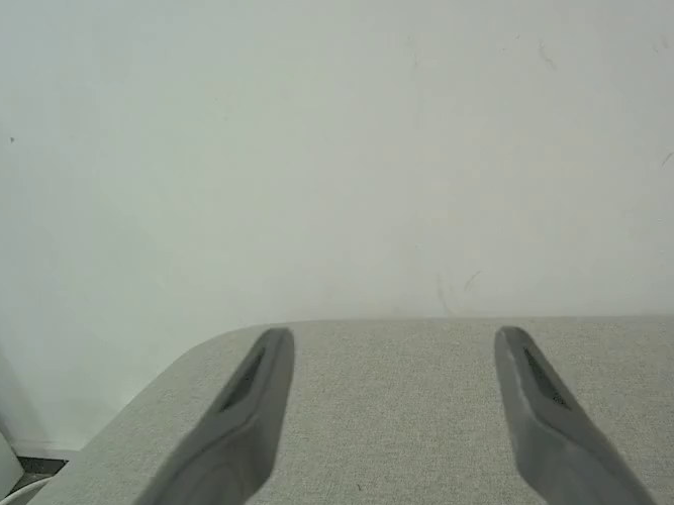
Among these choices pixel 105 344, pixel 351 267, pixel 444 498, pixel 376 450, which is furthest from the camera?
pixel 105 344

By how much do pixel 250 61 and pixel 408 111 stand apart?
161mm

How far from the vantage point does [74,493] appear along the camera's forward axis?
346 mm

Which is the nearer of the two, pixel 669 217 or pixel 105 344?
pixel 669 217

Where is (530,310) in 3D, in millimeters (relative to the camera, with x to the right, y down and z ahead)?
(213, 64, 527)

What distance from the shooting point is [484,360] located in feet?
1.248

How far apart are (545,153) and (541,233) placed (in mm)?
84

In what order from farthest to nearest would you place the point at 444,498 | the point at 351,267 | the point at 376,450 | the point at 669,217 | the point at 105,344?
the point at 105,344, the point at 351,267, the point at 669,217, the point at 376,450, the point at 444,498

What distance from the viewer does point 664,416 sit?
0.272 meters

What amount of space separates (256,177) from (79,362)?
15.90 inches

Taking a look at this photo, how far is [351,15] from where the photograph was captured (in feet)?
1.498

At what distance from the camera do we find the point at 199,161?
1.837ft

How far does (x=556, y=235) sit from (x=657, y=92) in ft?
0.524

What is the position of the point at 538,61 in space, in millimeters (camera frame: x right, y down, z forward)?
(178, -171, 425)

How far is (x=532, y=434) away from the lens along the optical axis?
0.076m

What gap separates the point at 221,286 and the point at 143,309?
119mm

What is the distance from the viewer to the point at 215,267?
2.006 ft

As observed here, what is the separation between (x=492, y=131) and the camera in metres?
0.461

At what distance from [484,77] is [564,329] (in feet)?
0.782

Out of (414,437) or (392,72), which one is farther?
(392,72)

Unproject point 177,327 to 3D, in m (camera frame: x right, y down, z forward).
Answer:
(-0.201, 0.096, 0.666)

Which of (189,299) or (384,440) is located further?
(189,299)

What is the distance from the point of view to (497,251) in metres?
0.509
